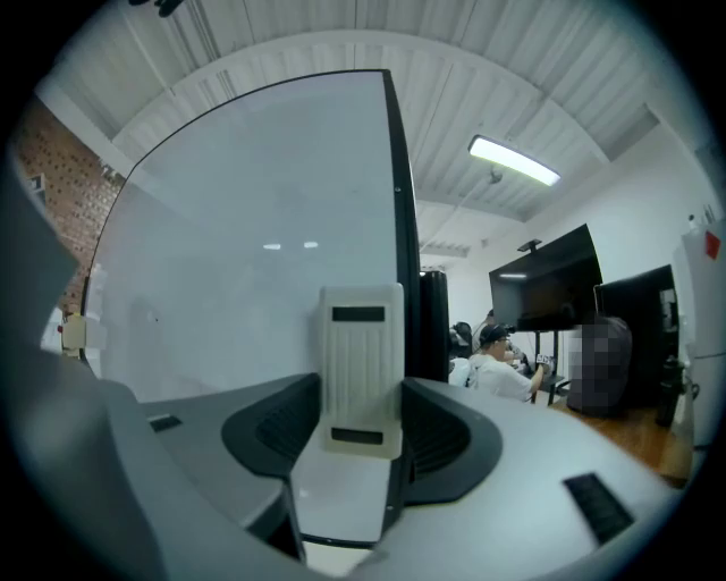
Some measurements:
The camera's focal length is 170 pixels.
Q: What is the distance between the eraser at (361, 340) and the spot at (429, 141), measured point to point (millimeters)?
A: About 2213 millimeters apart.
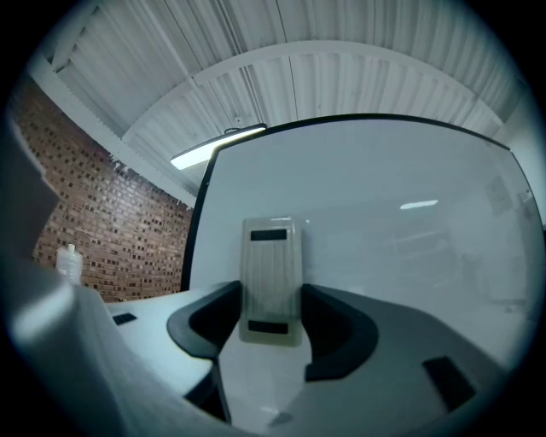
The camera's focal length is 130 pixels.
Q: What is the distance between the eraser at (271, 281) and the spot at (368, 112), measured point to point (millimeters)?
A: About 1892 millimeters apart.
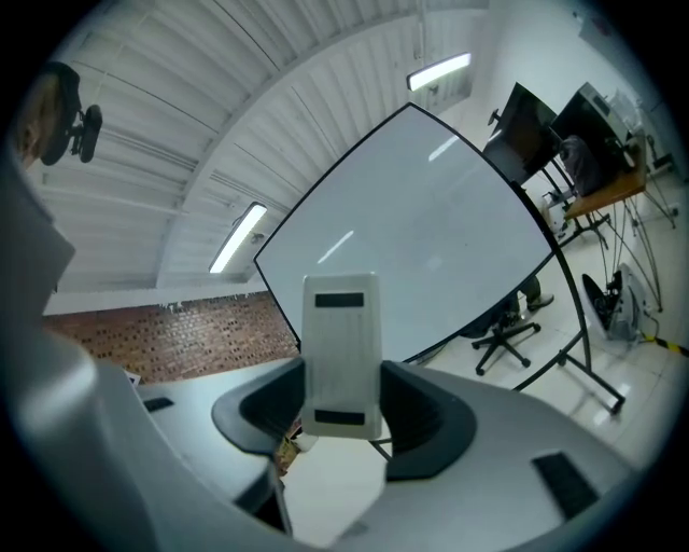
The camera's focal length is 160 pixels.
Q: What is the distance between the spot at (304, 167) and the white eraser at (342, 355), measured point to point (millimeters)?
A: About 2400 millimeters apart.
